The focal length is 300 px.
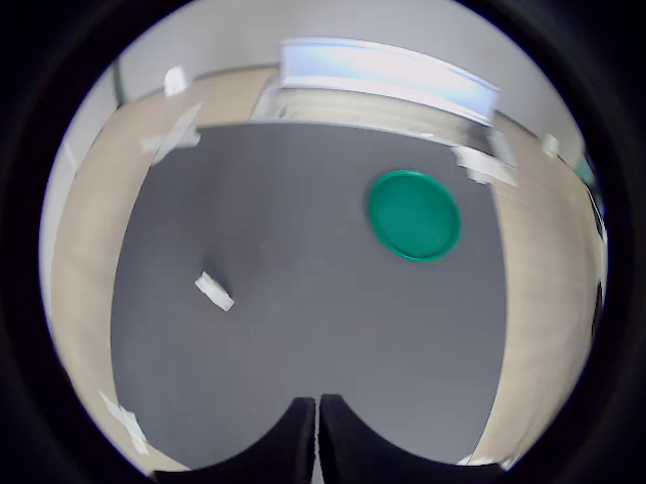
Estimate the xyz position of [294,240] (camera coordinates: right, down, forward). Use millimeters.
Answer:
(-22, -1, 229)

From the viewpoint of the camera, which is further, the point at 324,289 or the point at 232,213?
the point at 232,213

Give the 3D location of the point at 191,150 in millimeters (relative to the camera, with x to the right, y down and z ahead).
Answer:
(-143, -101, 267)

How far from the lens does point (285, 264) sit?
22.1 cm

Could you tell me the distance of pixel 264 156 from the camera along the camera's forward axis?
262mm

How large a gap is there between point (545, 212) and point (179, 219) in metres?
0.44

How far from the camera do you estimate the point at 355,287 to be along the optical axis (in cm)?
21.6

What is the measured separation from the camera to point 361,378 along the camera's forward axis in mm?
190

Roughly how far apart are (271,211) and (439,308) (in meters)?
0.16

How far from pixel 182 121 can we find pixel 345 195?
0.24 meters

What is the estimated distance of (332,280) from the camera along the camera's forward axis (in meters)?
0.22

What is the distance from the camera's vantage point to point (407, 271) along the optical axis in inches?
8.74

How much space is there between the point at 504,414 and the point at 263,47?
1.774ft

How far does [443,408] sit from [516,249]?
178mm

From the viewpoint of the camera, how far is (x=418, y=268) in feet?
0.73

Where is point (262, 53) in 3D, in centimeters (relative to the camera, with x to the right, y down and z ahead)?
(-8.6, -26.7, 29.6)

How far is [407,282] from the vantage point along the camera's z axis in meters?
0.22

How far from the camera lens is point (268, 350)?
196 millimetres

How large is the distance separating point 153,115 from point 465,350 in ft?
1.62

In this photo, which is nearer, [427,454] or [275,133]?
[427,454]

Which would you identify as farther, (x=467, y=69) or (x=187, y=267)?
(x=467, y=69)
